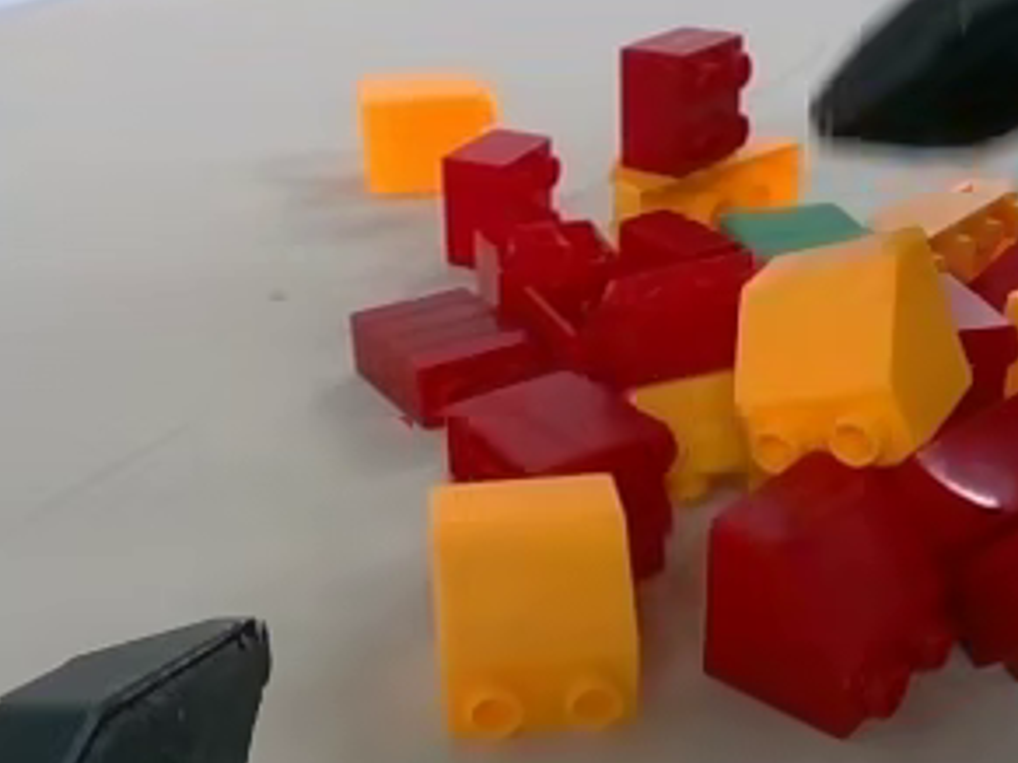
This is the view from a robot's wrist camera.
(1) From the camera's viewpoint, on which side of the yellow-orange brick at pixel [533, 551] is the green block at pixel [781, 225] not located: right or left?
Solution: left
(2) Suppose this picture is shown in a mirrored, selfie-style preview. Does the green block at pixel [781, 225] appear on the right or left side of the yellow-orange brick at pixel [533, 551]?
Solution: left
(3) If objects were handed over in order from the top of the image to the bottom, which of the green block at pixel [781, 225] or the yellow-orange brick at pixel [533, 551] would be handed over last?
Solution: the yellow-orange brick
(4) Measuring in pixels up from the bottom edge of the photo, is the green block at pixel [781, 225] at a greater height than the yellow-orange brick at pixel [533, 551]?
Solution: yes
